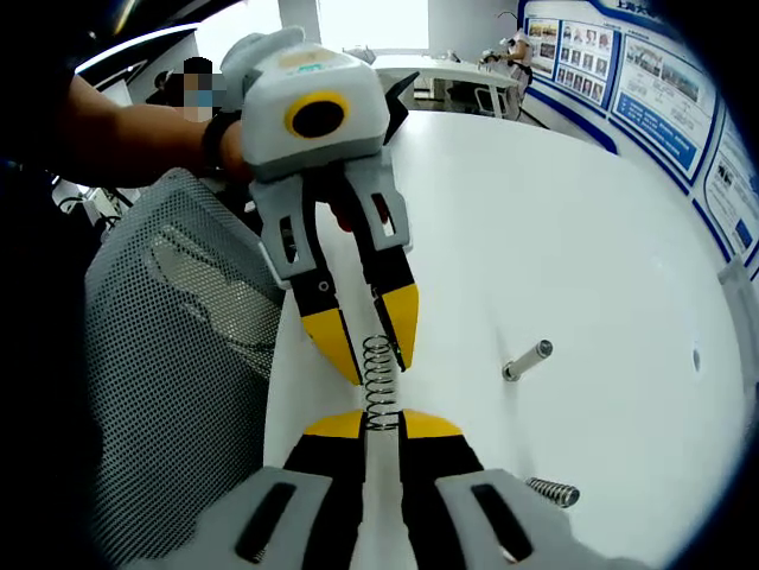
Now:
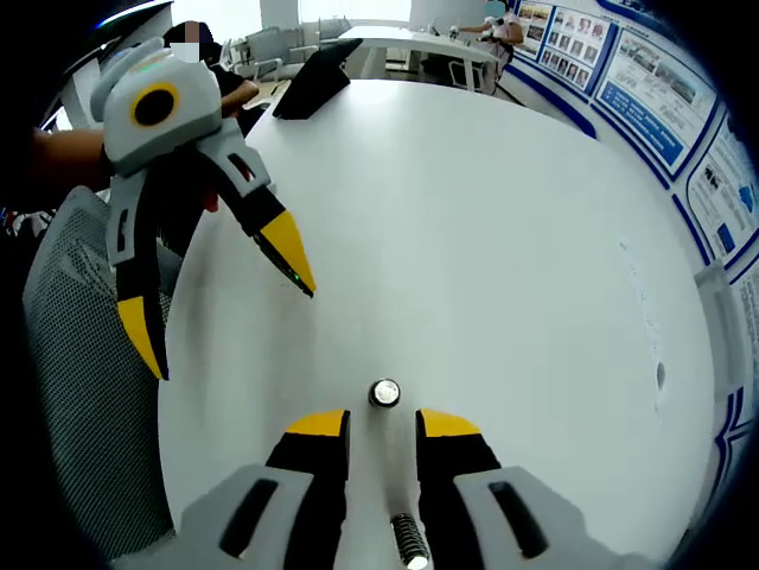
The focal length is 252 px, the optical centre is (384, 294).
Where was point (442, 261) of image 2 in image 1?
[536, 269]
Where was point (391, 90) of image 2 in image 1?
[449, 122]
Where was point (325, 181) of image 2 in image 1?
[427, 202]
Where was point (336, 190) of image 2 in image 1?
[439, 210]
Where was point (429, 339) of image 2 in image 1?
[538, 328]
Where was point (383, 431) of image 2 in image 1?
[516, 404]
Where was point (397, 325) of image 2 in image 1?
[515, 318]
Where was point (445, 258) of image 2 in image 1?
[537, 266]
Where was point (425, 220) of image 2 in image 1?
[516, 237]
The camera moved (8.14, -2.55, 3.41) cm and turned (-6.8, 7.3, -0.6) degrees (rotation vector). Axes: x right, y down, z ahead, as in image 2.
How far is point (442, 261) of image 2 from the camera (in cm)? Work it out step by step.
Match in image 1: (536, 269)
Lens distortion: too large to triangulate
Depth ≈ 21.1 cm
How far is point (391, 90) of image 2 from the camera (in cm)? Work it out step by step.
Match in image 1: (449, 122)
Lens distortion: too large to triangulate
Depth ≈ 39.3 cm
